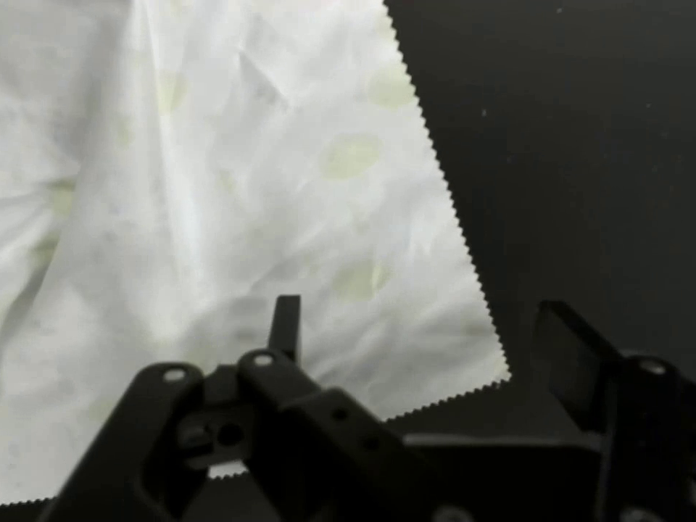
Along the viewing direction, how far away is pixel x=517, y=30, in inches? ~6.2 in
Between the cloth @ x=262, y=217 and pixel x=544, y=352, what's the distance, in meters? ~0.094 m
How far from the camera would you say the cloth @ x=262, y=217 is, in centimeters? ~16.7 cm
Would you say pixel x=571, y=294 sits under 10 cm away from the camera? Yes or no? no
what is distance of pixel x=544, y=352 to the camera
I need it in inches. ~6.2 in
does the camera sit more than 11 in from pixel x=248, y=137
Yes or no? no
